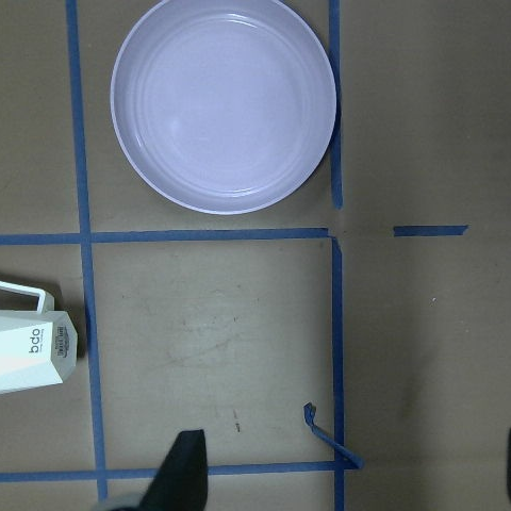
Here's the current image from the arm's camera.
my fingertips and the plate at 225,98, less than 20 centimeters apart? No
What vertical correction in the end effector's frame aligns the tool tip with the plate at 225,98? Up 17.3 centimeters
